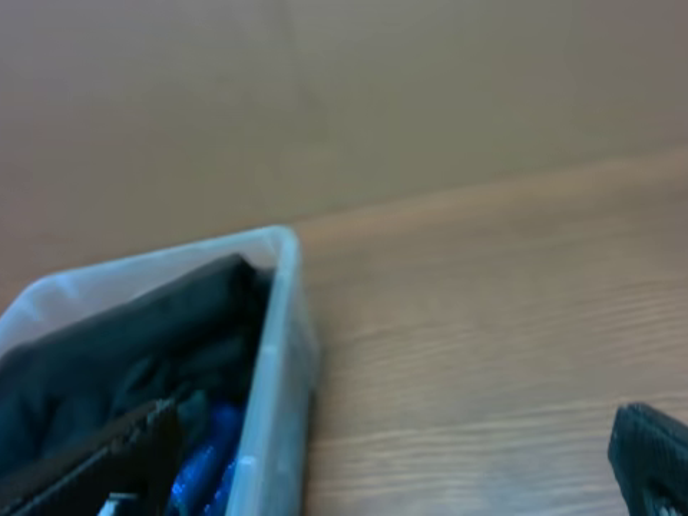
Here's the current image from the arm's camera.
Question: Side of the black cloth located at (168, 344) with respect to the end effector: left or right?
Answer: left

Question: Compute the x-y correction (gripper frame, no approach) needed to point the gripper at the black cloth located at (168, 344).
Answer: 0.170 metres left, 0.132 metres down

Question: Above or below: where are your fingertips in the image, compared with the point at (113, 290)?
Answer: below

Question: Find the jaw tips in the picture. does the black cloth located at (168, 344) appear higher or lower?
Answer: higher

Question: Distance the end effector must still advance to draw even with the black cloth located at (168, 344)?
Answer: 0.213 metres

